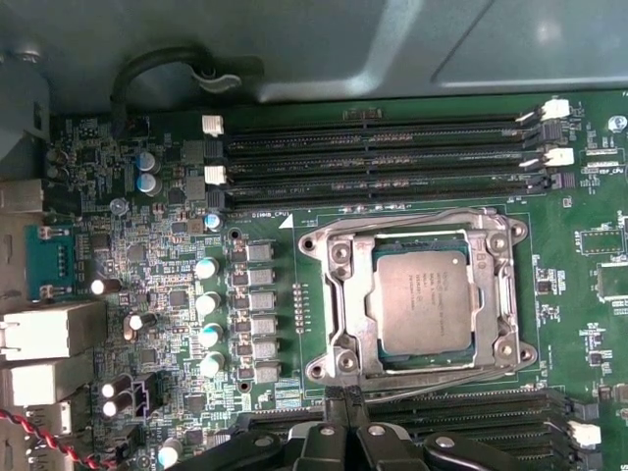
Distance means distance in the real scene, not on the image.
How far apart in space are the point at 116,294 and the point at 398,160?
0.137m

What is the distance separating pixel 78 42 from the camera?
0.390 ft

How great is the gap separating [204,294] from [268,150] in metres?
0.067

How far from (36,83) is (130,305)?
0.091m

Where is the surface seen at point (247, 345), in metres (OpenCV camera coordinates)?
(-0.029, 0.046, 0.168)

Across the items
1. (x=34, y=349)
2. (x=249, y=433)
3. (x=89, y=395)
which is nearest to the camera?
(x=249, y=433)

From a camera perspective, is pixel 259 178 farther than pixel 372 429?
Yes

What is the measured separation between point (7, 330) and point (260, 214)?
0.102m

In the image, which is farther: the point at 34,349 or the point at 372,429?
the point at 34,349

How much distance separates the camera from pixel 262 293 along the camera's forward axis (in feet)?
0.536

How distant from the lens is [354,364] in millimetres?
164

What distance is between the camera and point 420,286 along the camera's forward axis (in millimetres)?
164

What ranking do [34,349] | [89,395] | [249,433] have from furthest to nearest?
[89,395] > [34,349] > [249,433]

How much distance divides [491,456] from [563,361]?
0.107m

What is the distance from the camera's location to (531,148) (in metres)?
0.170

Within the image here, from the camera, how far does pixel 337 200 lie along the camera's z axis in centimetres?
16.8

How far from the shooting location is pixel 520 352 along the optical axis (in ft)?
0.567

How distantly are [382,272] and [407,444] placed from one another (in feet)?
0.247

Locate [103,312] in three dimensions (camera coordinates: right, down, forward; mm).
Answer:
(-90, 31, 165)

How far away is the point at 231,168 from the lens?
0.550ft

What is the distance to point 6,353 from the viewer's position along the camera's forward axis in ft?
0.452

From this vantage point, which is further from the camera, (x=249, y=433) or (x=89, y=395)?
(x=89, y=395)

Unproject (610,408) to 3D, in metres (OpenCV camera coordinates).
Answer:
(0.135, 0.077, 0.175)
